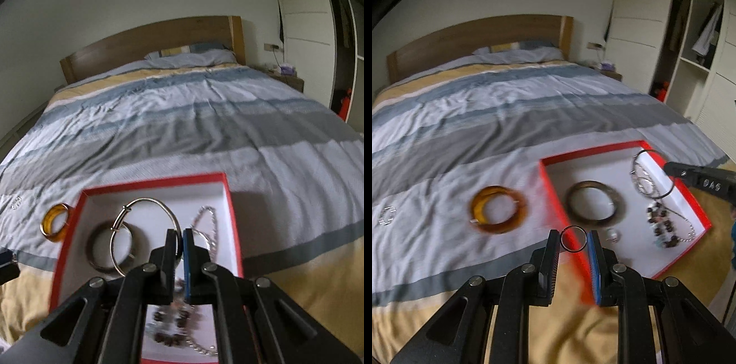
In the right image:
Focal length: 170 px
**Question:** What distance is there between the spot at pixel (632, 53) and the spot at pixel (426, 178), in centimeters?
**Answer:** I get 187.5 cm.

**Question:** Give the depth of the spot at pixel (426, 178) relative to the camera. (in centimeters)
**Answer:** About 25.8 cm from the camera.

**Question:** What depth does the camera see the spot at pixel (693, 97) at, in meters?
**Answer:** Approximately 1.174 m.

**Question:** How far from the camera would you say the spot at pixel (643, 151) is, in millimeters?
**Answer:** 298 mm or so.

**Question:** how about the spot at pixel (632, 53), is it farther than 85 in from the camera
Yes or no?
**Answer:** No

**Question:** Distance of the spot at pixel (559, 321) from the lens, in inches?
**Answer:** It's roughly 5.1 in from the lens.

